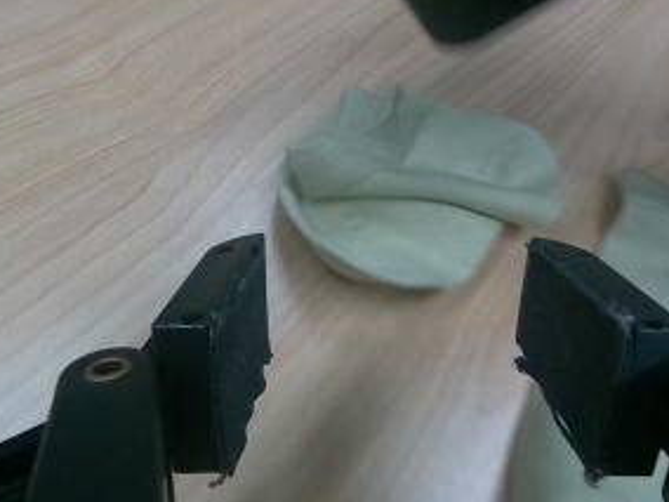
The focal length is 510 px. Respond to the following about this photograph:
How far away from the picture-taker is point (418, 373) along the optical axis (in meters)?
0.15

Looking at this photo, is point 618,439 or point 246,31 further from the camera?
point 246,31

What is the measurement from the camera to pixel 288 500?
131 mm

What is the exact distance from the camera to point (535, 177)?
18.6 centimetres

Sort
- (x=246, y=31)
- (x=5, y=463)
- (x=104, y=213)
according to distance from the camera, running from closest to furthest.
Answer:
(x=5, y=463) → (x=104, y=213) → (x=246, y=31)

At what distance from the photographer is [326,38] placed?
225 mm

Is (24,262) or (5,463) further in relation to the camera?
(24,262)

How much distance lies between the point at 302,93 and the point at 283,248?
2.87 inches

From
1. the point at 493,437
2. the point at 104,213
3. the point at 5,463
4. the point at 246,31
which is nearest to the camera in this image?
the point at 5,463

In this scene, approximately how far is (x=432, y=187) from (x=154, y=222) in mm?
93

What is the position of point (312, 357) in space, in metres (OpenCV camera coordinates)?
(-0.007, 0.031, 0.151)

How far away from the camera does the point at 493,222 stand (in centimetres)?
18.0

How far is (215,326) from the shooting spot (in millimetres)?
70

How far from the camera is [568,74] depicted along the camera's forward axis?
9.36 inches

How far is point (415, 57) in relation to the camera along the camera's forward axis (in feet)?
0.74

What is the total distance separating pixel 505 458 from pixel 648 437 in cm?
8.0

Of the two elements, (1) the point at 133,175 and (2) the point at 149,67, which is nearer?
(1) the point at 133,175

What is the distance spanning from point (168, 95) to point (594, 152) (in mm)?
174

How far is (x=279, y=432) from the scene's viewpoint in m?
0.14

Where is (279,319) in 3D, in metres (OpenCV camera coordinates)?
(-0.017, 0.021, 0.156)

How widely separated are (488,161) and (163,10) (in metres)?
0.15

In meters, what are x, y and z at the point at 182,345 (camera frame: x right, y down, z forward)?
(-0.021, 0.013, 0.070)

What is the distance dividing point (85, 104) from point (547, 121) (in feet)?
0.60
